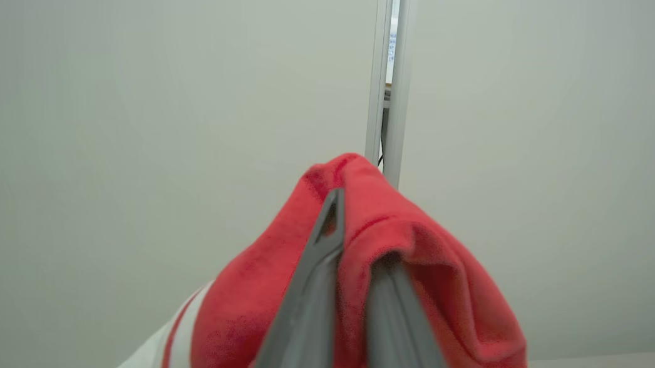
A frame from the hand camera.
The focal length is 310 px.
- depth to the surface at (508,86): 616mm
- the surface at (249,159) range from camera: 614mm
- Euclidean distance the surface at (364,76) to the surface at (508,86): 309mm
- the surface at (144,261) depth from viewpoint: 632mm
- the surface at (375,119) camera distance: 622mm
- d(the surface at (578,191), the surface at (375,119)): 523mm
